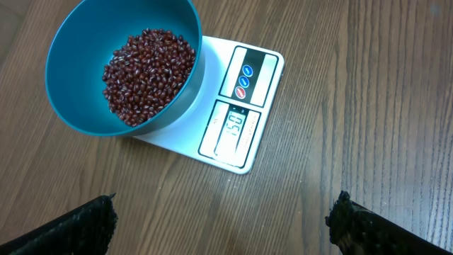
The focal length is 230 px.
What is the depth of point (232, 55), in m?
0.283
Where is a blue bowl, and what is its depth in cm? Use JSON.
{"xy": [102, 20], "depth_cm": 26.3}
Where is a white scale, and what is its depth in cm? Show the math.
Pixel: (214, 134)
Edges: (192, 157), (231, 41)
Apparent span = sqrt((231 - 192)**2 + (157 - 41)**2) = 122 px
Actual span ~ 15.0 cm
Depth = focal length * actual span / apparent span = 230 * 15.0 / 122 = 28.3 cm
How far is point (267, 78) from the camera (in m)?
0.272
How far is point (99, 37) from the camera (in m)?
0.271
